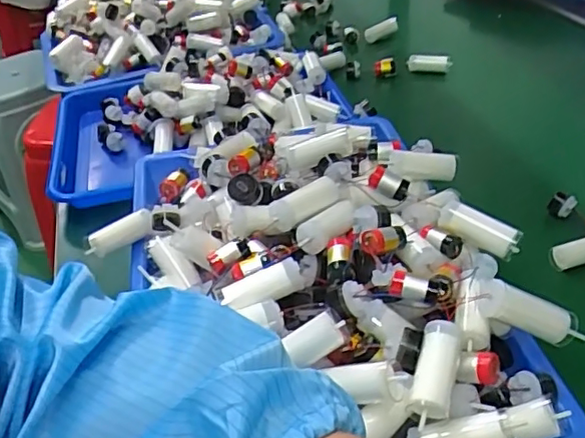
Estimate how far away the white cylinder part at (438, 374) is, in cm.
31.1
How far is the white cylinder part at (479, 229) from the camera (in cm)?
39.1
